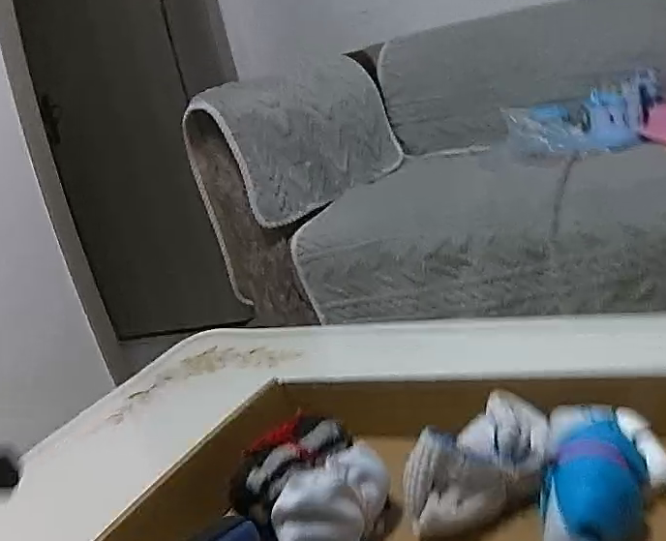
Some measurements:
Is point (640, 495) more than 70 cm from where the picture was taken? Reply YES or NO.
NO

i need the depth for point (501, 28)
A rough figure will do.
168 cm

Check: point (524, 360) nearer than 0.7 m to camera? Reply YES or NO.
YES

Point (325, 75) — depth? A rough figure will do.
172 cm

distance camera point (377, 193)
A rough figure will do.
162 cm

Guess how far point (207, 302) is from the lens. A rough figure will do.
253 cm

